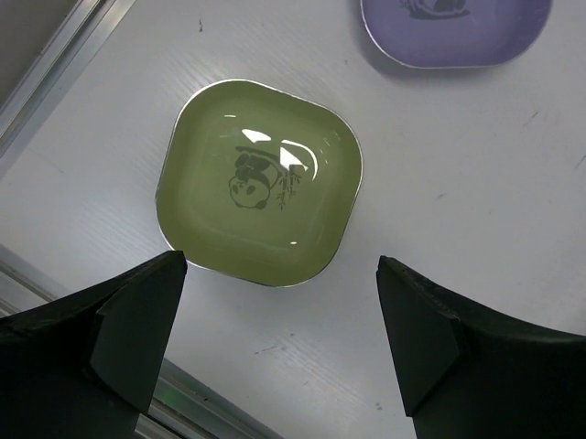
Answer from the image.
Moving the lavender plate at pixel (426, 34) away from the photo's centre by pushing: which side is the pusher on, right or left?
left
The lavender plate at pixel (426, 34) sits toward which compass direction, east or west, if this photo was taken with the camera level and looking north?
east
